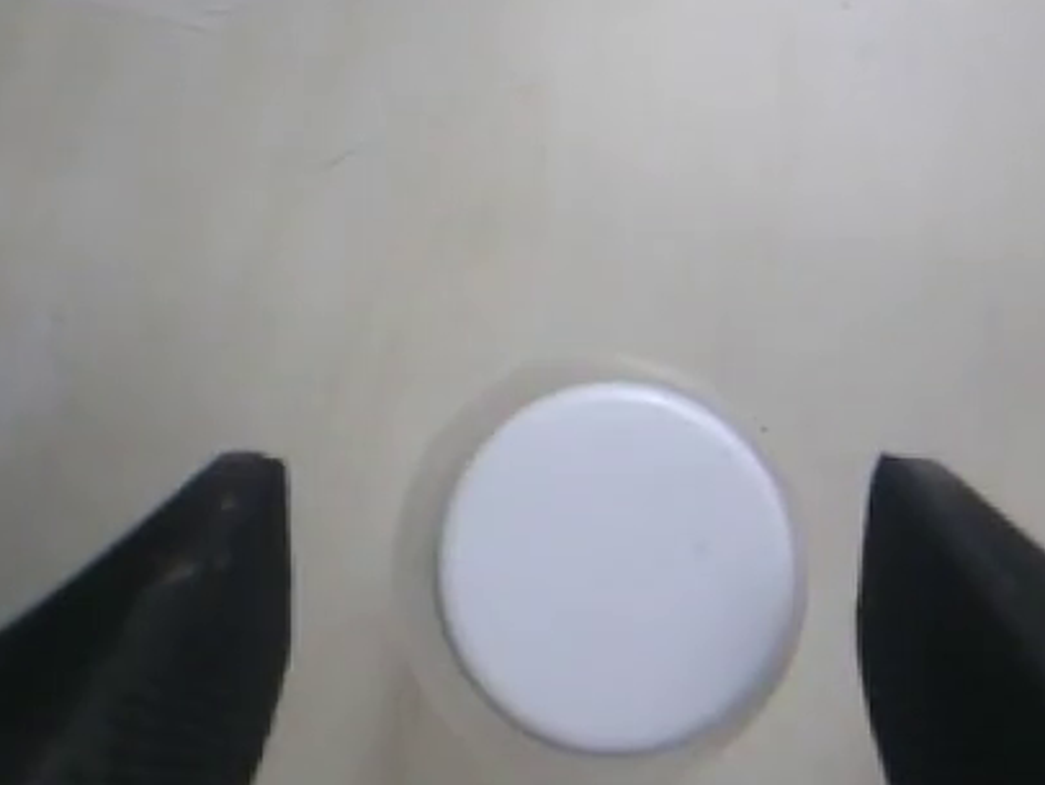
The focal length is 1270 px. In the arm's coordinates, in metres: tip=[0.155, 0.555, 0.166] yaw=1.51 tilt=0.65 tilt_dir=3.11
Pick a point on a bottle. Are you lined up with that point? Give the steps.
Bottle: pixel (621, 562)
Spot straight below the gripper: (583, 549)
Error right in the image ≈ 0.004 m
Error up in the image ≈ -0.002 m
Image right, in the arm's axes = (cos(yaw), sin(yaw)) = (cos(1.51), sin(1.51)) = (0.061, 0.998)
Image up, in the arm's axes = (-sin(yaw), cos(yaw)) = (-0.998, 0.061)
Move = error right × image right + error up × image up = 0.004 × (0.061, 0.998) + (-0.002) × (-0.998, 0.061) = (0.002, 0.004) m
Target = tip + move = (0.155, 0.555) + (0.002, 0.004) = (0.157, 0.559) m
Distance to move = √(0.002² + 0.004²) = 0.004 m
Lined up (within 0.02 m)? 0.004 < 0.02, so yes
